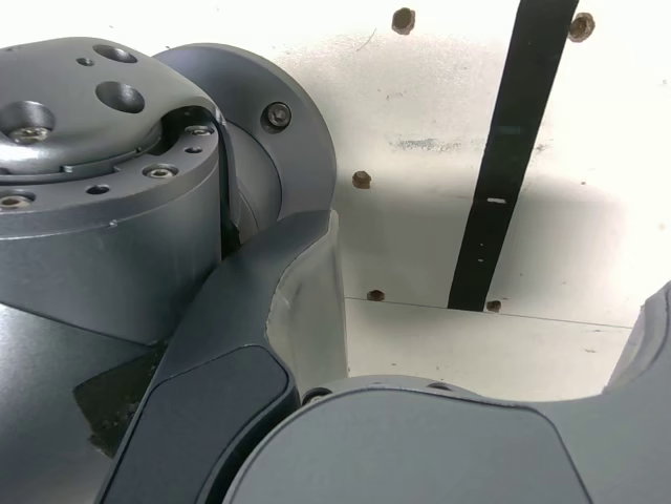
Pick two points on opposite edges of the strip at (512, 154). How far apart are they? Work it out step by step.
True size ≈ 2.0 cm
Edges: (485, 146), (528, 159)
Size in pixels = sqrt((528 - 485)^2 + (159 - 146)^2) = 45 px
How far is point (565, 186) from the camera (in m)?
0.182
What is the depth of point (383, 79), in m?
0.166
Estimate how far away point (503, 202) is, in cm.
19.0
